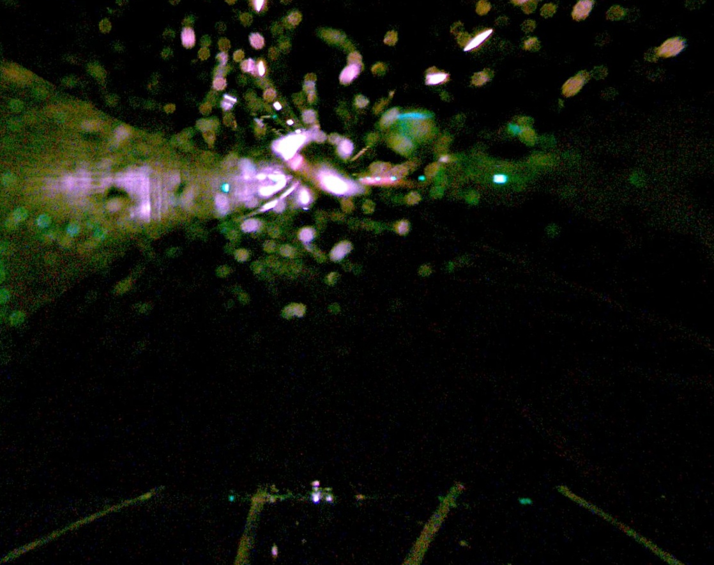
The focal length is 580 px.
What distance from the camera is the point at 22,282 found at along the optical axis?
636 cm

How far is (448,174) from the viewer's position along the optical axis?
41296 millimetres

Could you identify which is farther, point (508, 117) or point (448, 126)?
point (448, 126)

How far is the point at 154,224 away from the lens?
15515mm

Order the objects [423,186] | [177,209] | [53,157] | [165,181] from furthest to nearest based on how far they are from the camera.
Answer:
1. [423,186]
2. [177,209]
3. [165,181]
4. [53,157]

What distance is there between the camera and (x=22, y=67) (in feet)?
20.2

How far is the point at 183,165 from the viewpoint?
19.5 m

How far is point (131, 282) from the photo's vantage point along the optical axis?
9.84m

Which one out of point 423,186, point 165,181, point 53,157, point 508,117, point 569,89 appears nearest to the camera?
point 53,157

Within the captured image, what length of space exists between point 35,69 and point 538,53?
14.6 meters

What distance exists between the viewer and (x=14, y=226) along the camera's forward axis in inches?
238

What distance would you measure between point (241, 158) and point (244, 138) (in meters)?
1.87

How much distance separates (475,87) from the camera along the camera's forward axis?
23.8 m

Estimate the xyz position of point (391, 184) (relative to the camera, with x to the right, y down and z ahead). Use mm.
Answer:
(4073, -11938, 71285)

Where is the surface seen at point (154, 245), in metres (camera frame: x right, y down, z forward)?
(-5.60, -1.00, 15.55)

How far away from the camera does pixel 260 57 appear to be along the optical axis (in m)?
14.9

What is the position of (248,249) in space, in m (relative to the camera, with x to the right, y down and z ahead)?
(-2.77, -0.81, 14.59)

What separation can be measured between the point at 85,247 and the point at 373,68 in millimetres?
12139

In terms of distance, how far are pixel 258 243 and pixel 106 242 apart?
4352mm

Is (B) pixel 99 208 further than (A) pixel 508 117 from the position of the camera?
No

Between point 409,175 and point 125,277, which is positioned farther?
point 409,175

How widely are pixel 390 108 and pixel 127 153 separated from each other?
66.6ft

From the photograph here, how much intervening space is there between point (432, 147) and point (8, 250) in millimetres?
42801
